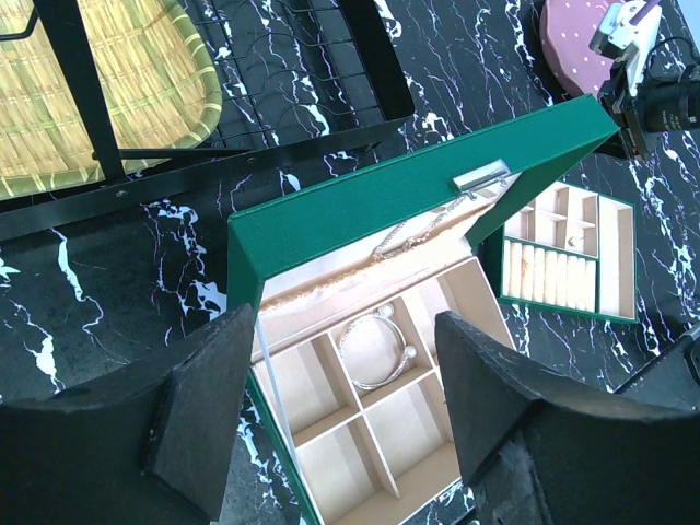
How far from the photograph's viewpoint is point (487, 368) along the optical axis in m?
0.097

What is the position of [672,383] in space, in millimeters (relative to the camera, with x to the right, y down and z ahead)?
(424, 155, 557)

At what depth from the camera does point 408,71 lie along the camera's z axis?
47.3cm

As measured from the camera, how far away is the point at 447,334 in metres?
0.136

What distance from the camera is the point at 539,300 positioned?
0.473 meters

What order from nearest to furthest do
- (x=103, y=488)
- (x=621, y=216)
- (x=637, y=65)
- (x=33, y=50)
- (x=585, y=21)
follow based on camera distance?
(x=103, y=488) → (x=33, y=50) → (x=637, y=65) → (x=621, y=216) → (x=585, y=21)

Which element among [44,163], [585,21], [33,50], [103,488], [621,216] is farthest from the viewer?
[585,21]

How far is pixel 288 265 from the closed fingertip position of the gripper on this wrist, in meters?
0.032

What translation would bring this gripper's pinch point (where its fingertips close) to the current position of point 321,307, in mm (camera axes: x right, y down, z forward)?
(-21, 12, 178)

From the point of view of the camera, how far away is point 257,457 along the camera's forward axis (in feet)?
1.163

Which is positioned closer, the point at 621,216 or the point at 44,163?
the point at 44,163

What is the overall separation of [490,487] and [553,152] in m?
0.185

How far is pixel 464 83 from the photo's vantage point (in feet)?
1.644

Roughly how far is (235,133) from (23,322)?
22.4cm

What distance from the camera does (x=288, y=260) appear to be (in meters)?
0.162

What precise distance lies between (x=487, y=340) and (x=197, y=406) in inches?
2.89

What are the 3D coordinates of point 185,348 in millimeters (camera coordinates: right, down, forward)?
(-40, 20, 103)

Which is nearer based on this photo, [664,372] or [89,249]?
[89,249]

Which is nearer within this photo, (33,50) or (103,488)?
(103,488)

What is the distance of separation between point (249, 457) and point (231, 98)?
316mm

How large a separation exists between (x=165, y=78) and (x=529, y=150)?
0.280 metres

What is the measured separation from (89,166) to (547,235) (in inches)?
18.35

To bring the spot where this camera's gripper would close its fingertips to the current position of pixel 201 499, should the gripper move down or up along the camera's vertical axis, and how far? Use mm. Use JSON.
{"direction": "down", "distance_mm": 34}

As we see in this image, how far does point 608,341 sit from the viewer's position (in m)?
0.530

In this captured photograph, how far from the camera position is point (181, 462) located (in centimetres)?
8.5

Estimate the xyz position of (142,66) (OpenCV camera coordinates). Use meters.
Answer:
(-0.165, -0.158, 0.334)

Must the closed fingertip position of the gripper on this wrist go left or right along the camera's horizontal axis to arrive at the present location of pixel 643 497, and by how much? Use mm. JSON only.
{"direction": "right", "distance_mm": 38}
